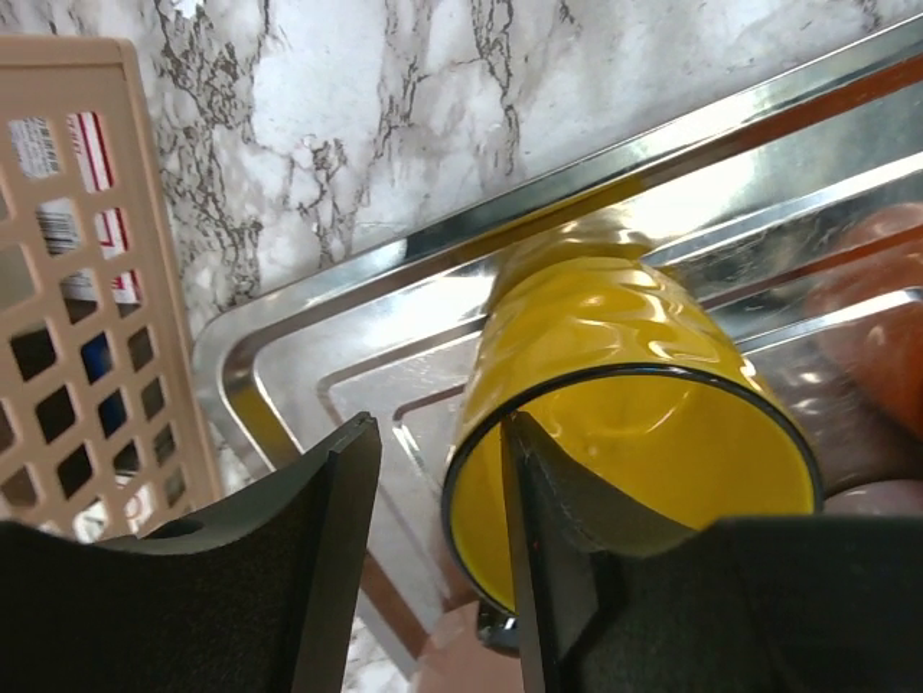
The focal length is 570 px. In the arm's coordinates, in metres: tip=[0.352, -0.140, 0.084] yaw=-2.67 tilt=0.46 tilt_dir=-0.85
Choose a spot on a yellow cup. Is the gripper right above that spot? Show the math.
Yellow cup: at (597, 345)
Going straight down, the gripper lands at: (467, 330)
Gap right in the image: about 0.038 m
Gap up in the image: about 0.026 m (measured in the arm's xy plane; from this camera angle, the point appears below the landing spot)
Image right, in the arm's axes = (cos(yaw), sin(yaw)) = (cos(-2.67), sin(-2.67)) = (-0.891, -0.454)
Image up, in the arm's axes = (-sin(yaw), cos(yaw)) = (0.454, -0.891)
Move = gap right * image right + gap up * image up = 0.038 * (-0.891, -0.454) + 0.026 * (0.454, -0.891) = (-0.022, -0.040) m
Target = tip + move = (0.352, -0.140) + (-0.022, -0.040) = (0.330, -0.180) m
Distance to move = sqrt((-0.022)^2 + (-0.040)^2) = 0.046 m
Lined up (within 0.02 m)? 0.046 >= 0.02, so no
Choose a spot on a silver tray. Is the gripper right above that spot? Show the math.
Silver tray: at (744, 191)
Going straight down, the gripper lands at: (467, 330)
Gap right in the image: about 0.088 m
Gap up in the image: about 0.051 m
Image right, in the arm's axes = (cos(yaw), sin(yaw)) = (cos(-2.67), sin(-2.67)) = (-0.891, -0.454)
Image up, in the arm's axes = (-sin(yaw), cos(yaw)) = (0.454, -0.891)
Move = gap right * image right + gap up * image up = 0.088 * (-0.891, -0.454) + 0.051 * (0.454, -0.891) = (-0.055, -0.085) m
Target = tip + move = (0.352, -0.140) + (-0.055, -0.085) = (0.297, -0.225) m
Distance to move = sqrt((-0.055)^2 + (-0.085)^2) = 0.101 m
Lined up (within 0.02 m)? 0.101 >= 0.02, so no
